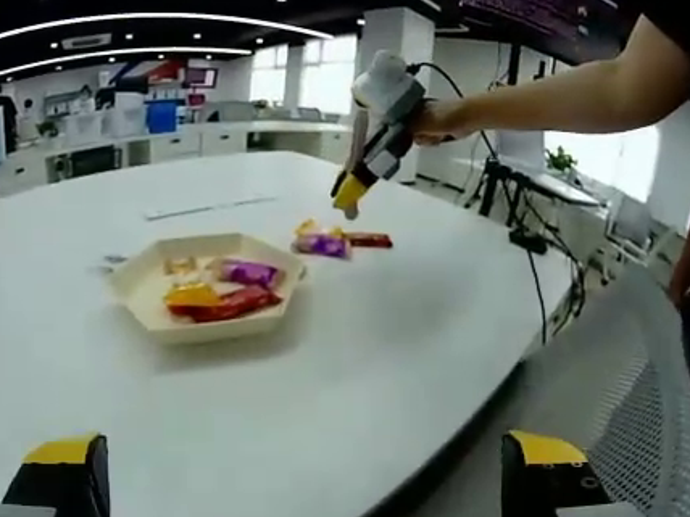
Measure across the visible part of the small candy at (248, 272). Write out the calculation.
True size ≈ 8.3 cm
Opposite edges: (211, 267), (281, 278)
Size in pixels = √((281 − 211)² + (278 − 267)²) = 71 px
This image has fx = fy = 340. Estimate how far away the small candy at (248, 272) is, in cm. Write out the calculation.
Depth = focal length × true size ÷ size in pixels = 340 × 8.3 ÷ 71 = 39.7 cm
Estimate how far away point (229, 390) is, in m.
0.25
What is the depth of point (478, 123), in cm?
33.2
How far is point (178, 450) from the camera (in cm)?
20.1
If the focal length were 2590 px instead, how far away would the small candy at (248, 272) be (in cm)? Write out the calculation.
Depth = focal length × true size ÷ size in pixels = 2590 × 8.3 ÷ 71 = 302.8 cm
